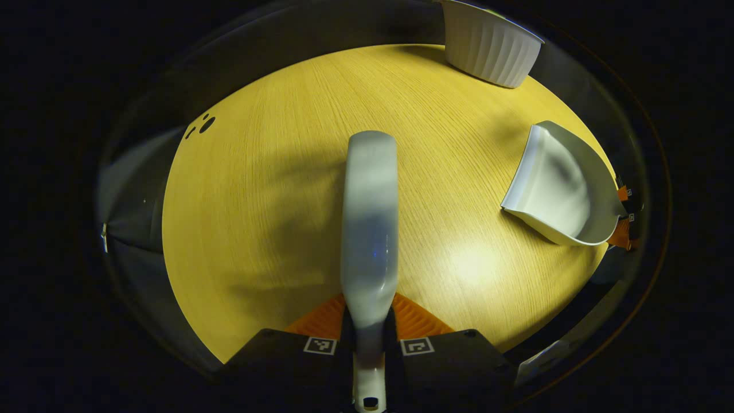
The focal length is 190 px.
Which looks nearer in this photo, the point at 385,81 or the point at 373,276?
the point at 373,276

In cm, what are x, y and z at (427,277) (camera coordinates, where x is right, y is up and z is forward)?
(5.7, -7.2, 15.4)

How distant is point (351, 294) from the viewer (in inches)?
3.71

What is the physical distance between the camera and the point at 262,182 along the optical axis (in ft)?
0.59

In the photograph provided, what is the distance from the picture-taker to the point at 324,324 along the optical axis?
3.38 inches

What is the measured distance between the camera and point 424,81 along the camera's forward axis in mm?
191

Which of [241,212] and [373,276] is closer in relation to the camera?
[373,276]

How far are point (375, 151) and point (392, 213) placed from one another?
0.05 meters

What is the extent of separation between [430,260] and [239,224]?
0.21 meters

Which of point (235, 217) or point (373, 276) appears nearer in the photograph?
point (373, 276)

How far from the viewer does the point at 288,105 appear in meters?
0.20

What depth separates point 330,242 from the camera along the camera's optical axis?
0.17 metres

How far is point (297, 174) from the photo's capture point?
178 millimetres

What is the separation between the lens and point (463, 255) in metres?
0.15

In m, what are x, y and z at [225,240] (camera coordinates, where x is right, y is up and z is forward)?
(-0.173, -0.043, 0.175)

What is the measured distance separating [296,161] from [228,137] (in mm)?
151

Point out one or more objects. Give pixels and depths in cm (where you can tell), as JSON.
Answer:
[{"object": "white bin", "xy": [487, 49]}, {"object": "yellow wooden desktop", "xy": [275, 189], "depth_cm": 17.7}, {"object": "small broom", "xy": [370, 223], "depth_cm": 10.4}, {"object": "grey dustpan", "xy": [558, 192]}]
